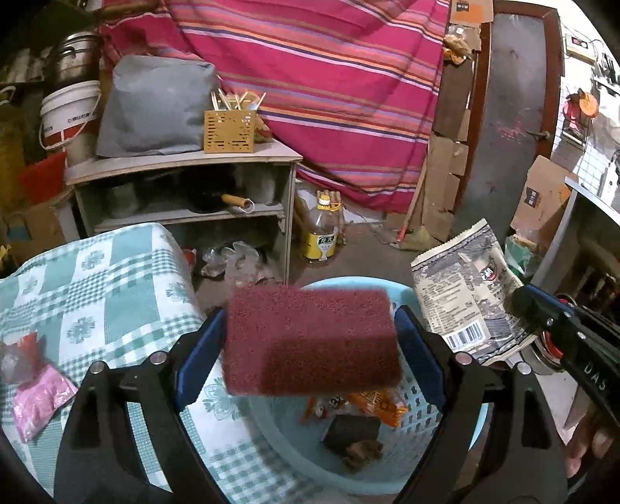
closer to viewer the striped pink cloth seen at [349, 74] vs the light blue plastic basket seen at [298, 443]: The light blue plastic basket
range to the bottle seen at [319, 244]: 1.082 m
